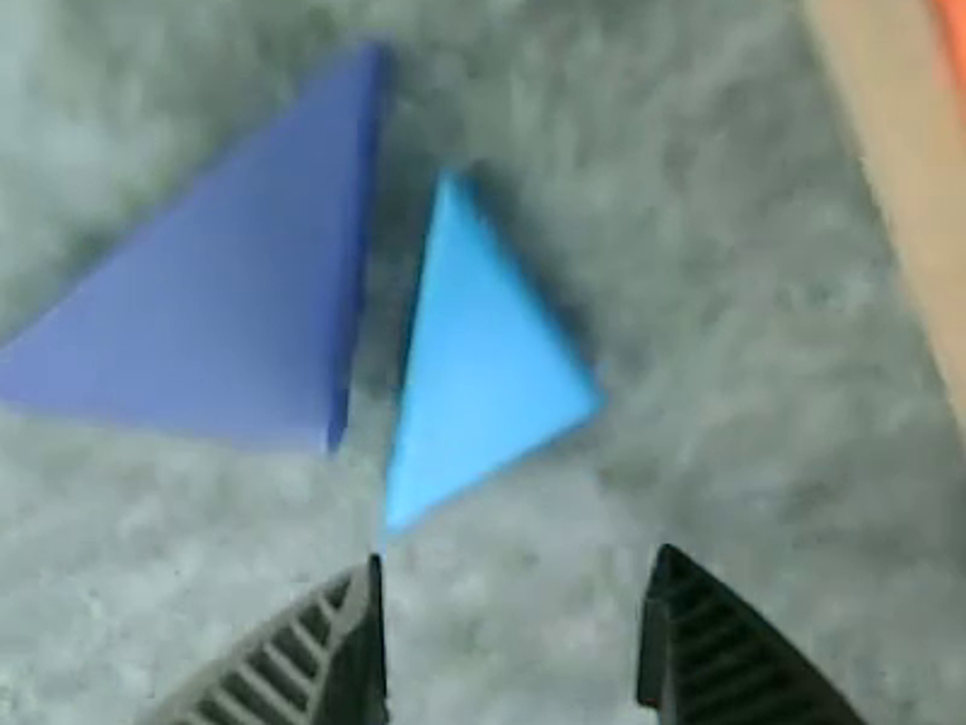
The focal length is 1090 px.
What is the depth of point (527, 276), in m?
0.137
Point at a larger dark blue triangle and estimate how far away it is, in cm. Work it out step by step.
Location: (216, 327)
Opposite edges: (167, 206), (344, 408)
Size in pixels = √((344 - 167)² + (408 - 206)²) = 269 px
Real size ≈ 3.0 cm
Distance = focal length × real size / size in pixels = 1090 × 3.0 / 269 = 12.2 cm
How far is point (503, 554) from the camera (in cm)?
15.5
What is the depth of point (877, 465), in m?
0.152
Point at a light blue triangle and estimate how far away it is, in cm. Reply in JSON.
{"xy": [498, 383], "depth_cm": 13.4}
